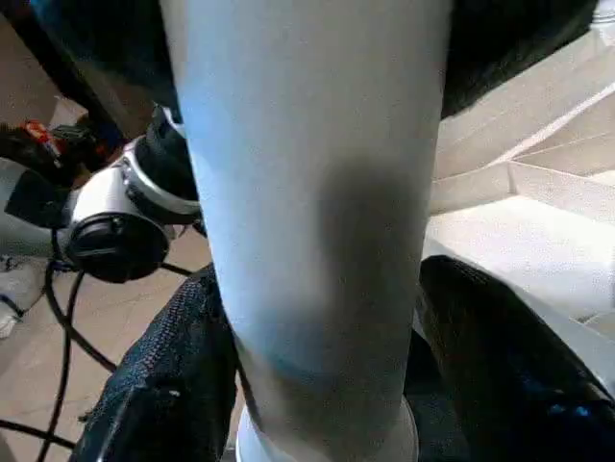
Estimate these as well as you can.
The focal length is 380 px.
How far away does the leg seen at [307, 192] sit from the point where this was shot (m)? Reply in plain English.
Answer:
The distance between the lens and the leg seen at [307, 192] is 0.056 m.
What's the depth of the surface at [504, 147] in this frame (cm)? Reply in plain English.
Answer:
The estimated depth of the surface at [504, 147] from the camera is 47.1 cm.
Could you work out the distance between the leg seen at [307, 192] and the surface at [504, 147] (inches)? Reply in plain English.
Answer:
The segment joining the leg seen at [307, 192] and the surface at [504, 147] has a length of 19.4 in.
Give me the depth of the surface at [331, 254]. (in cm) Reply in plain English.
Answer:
The z-distance from the camera to the surface at [331, 254] is 6.2 cm.
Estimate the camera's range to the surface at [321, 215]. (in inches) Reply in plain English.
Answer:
The surface at [321, 215] sits 2.3 in from the camera.
